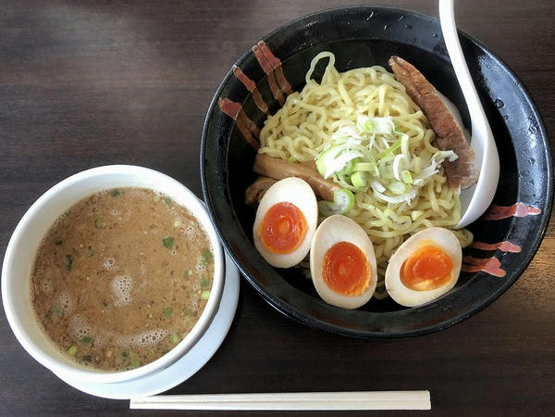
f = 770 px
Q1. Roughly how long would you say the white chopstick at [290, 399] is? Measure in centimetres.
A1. 19.5 centimetres

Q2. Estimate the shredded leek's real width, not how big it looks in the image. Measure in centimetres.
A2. 5.5 centimetres

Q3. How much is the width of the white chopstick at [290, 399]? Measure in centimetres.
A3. 0.9 centimetres

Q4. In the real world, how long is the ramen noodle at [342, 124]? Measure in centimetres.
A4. 16.3 centimetres

